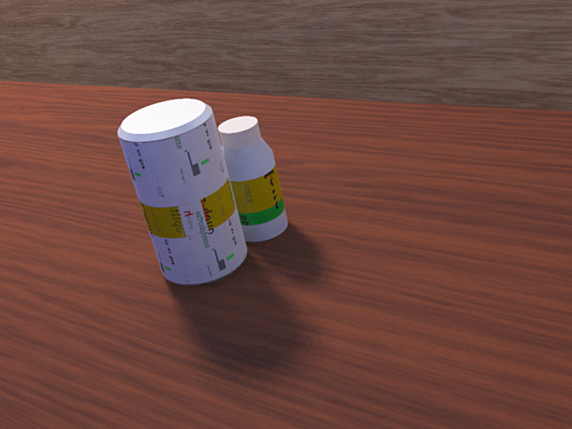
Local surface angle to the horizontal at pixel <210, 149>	90 deg
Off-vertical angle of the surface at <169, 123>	90 deg
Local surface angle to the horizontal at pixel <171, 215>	90 deg
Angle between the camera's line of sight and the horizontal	28 deg
